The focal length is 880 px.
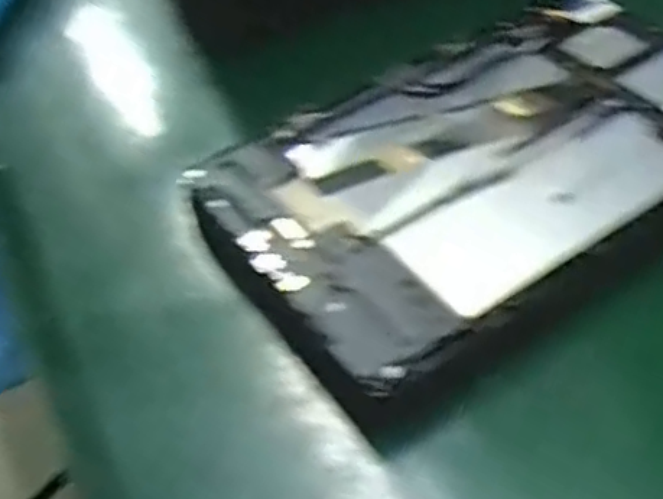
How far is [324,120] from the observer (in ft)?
1.339

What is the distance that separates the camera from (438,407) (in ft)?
1.065

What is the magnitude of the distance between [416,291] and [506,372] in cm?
5.0

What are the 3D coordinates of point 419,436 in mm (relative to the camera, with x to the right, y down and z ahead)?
(33, 71, 330)

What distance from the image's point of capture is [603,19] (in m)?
0.446

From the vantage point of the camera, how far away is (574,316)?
0.344 meters

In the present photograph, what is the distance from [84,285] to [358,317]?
0.159 metres

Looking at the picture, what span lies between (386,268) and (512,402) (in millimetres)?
76

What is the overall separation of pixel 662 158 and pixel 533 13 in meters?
0.129

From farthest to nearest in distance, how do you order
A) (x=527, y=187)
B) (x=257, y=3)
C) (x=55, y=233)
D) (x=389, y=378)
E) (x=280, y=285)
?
(x=257, y=3) → (x=55, y=233) → (x=527, y=187) → (x=280, y=285) → (x=389, y=378)

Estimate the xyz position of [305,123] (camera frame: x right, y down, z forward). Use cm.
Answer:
(-1.2, -5.8, 40.5)

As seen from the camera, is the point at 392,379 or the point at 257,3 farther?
the point at 257,3

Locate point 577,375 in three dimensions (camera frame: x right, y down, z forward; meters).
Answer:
(0.103, 0.053, 0.361)

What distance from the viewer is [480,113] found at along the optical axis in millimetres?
402

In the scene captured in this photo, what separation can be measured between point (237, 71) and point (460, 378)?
0.974ft

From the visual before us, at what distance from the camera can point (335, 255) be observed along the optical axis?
34.7cm

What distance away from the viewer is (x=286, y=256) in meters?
0.348

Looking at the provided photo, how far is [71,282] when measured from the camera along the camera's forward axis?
1.337 feet

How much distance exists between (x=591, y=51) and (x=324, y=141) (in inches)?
5.55

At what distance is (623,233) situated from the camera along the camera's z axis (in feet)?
1.118

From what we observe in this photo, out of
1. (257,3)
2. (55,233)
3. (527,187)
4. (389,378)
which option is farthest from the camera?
(257,3)

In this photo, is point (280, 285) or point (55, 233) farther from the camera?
point (55, 233)

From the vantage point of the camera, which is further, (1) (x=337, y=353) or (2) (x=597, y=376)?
(2) (x=597, y=376)
